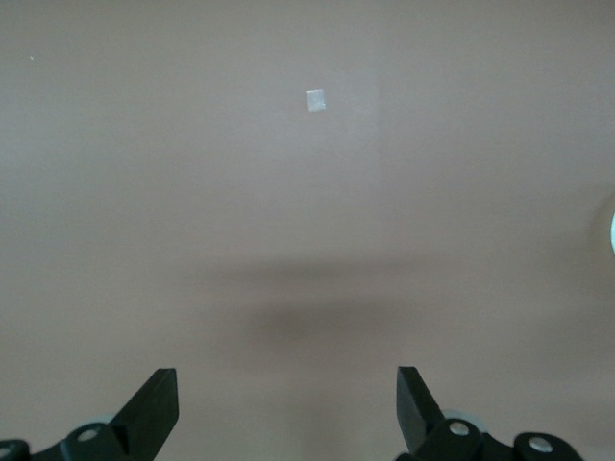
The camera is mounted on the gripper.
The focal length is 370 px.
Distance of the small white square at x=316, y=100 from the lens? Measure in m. The depth is 0.541 m.
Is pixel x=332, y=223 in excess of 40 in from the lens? no
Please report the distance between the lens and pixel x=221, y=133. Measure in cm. About 55.4 cm from the camera.
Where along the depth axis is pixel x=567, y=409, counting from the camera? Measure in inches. 23.9 in from the camera.
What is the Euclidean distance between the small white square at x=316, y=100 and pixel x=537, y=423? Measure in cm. My estimate is 63.0 cm.
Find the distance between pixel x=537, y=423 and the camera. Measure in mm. It's about 610 mm away.
